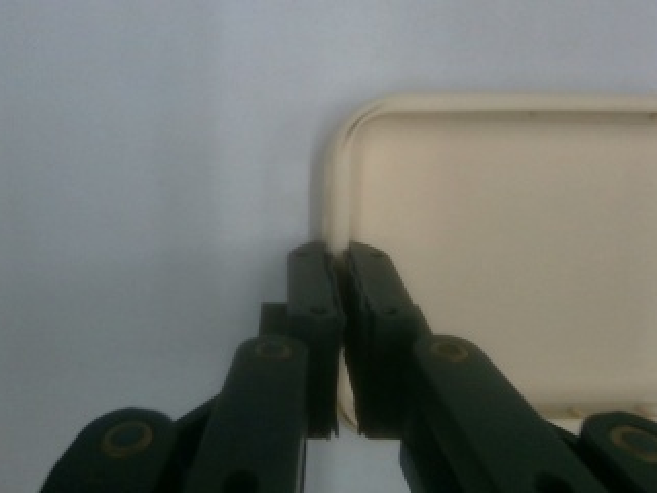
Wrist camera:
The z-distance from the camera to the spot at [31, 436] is 11 cm.
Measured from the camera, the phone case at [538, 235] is 12 cm away.
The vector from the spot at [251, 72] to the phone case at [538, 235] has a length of 8 cm.
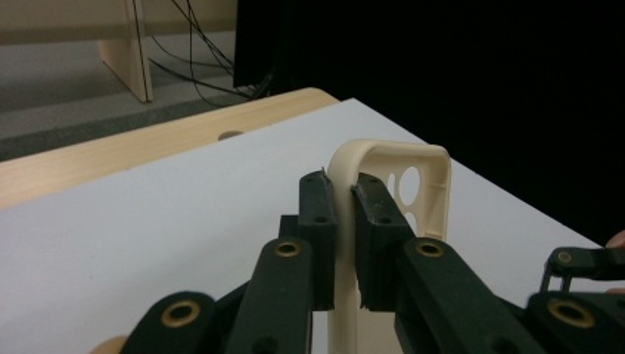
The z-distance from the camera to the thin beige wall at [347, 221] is 10 cm.
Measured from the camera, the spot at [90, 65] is 180 cm away.
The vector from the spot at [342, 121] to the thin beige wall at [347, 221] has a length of 43 cm.
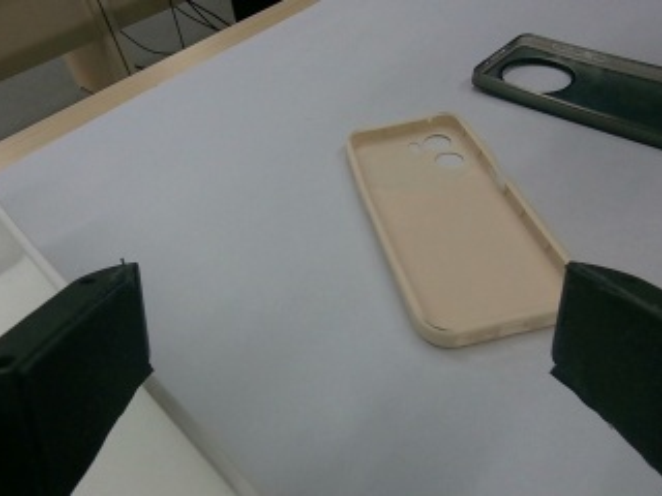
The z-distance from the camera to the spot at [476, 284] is 22 cm.
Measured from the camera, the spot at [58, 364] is 6 cm away.
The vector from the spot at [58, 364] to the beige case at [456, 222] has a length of 22 cm.
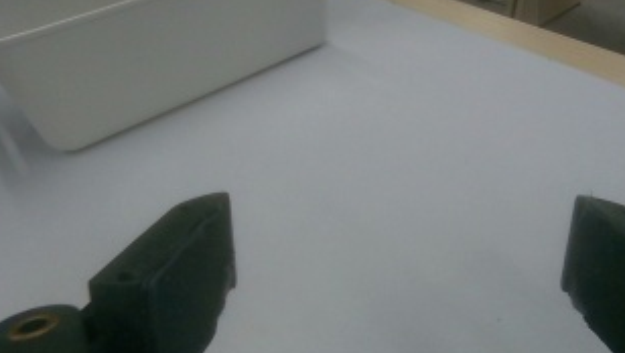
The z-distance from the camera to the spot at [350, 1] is 51 cm.
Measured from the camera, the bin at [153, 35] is 34 cm away.
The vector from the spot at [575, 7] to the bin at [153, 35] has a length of 231 cm.
